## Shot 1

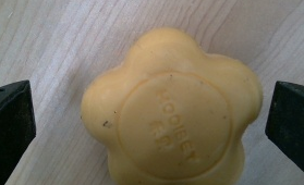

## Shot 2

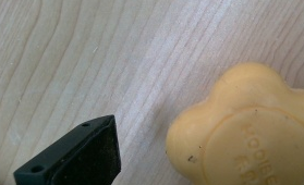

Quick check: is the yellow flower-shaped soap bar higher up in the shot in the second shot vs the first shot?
No.
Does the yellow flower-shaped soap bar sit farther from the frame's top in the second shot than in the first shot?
Yes.
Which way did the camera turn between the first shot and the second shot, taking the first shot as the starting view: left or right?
Left.
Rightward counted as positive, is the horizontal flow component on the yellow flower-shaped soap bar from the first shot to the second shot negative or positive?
Positive.
